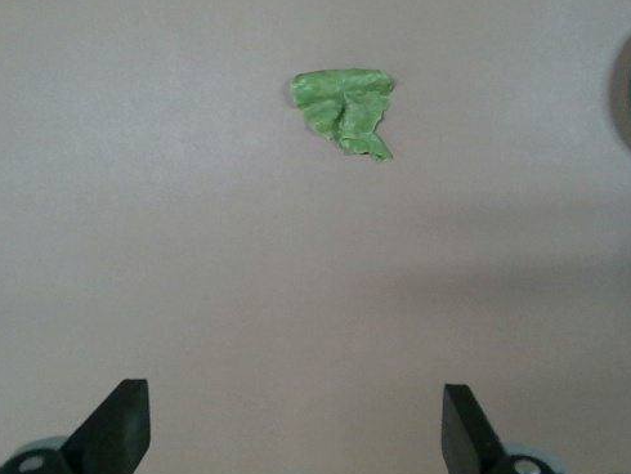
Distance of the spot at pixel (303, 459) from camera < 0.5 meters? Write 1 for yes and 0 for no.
0
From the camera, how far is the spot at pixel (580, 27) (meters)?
0.570 meters
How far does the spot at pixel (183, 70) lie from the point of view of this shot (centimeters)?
59.7 centimeters
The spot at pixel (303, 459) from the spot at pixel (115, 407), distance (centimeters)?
59.5 centimeters
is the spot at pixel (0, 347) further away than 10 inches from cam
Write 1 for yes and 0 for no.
1
